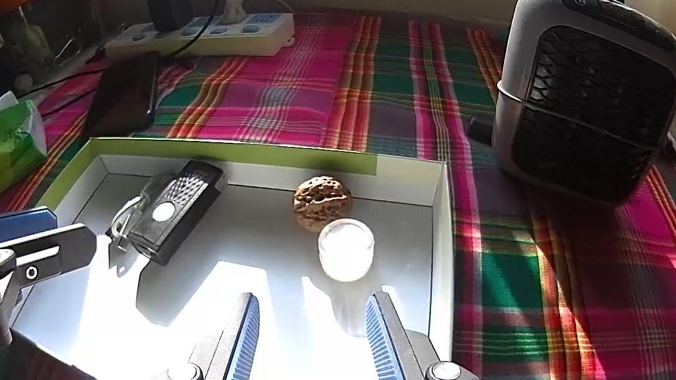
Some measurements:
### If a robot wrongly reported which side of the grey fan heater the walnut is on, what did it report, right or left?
right

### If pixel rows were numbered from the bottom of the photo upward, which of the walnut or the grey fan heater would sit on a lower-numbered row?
the walnut

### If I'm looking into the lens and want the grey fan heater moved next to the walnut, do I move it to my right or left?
right

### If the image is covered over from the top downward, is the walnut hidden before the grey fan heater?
no

